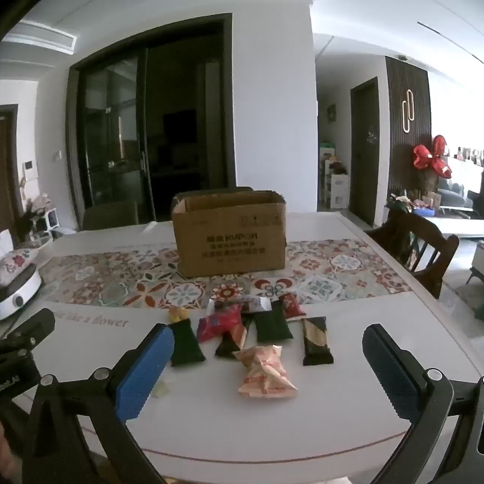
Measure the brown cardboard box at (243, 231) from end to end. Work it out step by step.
True size ≈ 22.5 cm
Edge pixels: (175, 238), (285, 228)
Size in the image = √((285 - 175)² + (238 - 228)²) = 110 px
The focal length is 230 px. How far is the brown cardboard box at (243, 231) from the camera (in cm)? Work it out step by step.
Distance = focal length × true size / size in the image = 230 × 22.5 / 110 = 47.0 cm
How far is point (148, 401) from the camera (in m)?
0.217
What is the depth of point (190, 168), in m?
1.692
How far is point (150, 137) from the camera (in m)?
1.502
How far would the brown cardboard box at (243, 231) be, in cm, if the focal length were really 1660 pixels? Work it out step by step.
Distance = focal length × true size / size in the image = 1660 × 22.5 / 110 = 339.5 cm
